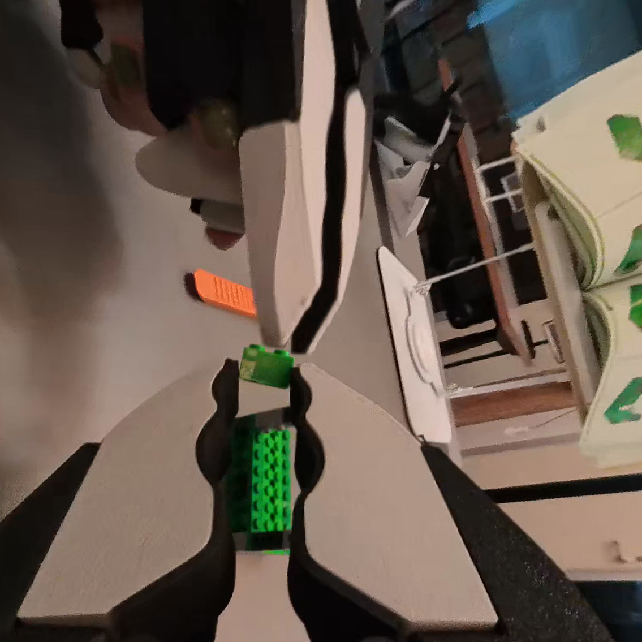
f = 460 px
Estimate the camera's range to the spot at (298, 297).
131 mm
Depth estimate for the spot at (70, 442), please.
144 mm
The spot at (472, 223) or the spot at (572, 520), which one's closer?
the spot at (472, 223)
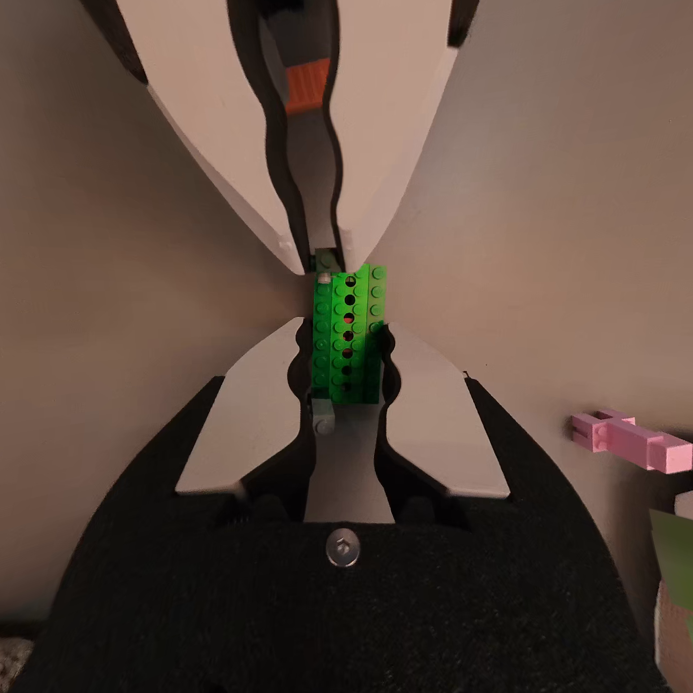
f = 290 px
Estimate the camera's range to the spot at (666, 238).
155 mm
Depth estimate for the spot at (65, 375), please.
139 mm
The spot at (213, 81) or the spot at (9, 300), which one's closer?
the spot at (213, 81)
